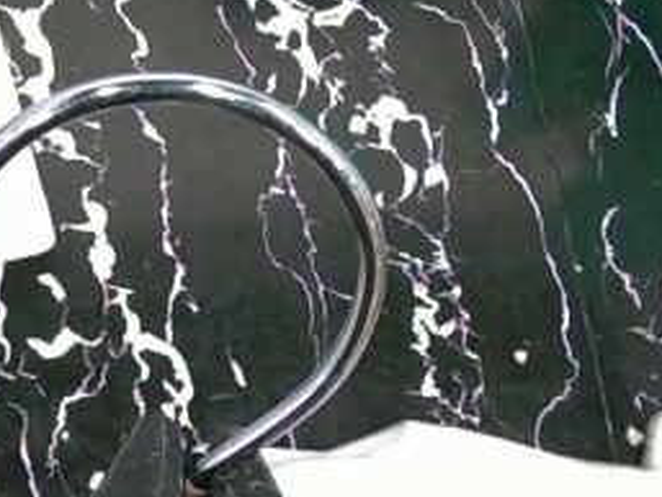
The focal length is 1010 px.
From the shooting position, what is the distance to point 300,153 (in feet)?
1.23

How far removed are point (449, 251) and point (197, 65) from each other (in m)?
0.12

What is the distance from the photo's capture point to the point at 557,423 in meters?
0.36

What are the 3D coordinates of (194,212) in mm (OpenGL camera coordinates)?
(-49, 13, -355)

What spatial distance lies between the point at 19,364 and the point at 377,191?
0.14 metres

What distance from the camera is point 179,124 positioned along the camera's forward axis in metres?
0.37

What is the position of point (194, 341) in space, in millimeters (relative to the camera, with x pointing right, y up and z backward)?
(-47, -32, -337)

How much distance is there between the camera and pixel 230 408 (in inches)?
13.05

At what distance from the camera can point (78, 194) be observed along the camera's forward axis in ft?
1.14

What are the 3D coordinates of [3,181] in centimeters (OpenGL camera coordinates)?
(-10.7, 2.2, -32.0)

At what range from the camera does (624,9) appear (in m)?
0.43

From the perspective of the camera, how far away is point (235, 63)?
0.38 m

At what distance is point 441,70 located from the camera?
15.80 inches

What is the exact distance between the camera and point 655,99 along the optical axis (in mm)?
421
